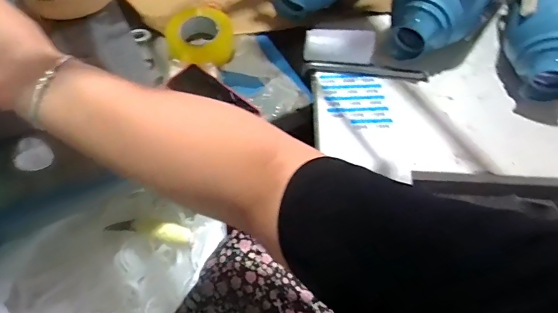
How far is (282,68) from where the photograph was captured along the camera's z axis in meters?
0.784

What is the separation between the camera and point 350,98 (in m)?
0.730

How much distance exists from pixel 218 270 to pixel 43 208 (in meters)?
0.348

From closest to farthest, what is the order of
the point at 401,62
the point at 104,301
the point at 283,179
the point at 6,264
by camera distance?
the point at 283,179 < the point at 6,264 < the point at 104,301 < the point at 401,62

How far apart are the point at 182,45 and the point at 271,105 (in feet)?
0.664

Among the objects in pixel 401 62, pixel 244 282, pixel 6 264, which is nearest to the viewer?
pixel 244 282

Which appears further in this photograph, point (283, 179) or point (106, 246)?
point (106, 246)

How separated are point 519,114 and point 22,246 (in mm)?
844

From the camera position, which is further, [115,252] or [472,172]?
[115,252]

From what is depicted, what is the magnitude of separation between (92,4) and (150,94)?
425mm

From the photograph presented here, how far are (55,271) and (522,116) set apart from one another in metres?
0.826

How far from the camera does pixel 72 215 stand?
68.6 cm

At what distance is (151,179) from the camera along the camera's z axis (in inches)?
12.30

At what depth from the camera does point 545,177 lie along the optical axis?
2.149 ft

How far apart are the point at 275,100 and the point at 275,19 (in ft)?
0.737

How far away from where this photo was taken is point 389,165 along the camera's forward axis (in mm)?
650

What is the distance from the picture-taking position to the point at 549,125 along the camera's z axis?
71.7 centimetres

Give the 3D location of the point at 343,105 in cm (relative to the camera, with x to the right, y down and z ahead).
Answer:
(10.7, -8.9, 72.0)

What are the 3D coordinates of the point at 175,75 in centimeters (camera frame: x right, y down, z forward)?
(-19.0, -14.7, 71.5)

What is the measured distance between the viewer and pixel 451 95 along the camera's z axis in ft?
2.447

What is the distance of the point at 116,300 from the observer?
677mm

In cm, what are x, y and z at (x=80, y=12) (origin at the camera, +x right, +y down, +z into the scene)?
(-32.5, -23.6, 62.8)

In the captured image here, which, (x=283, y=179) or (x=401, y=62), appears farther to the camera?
(x=401, y=62)
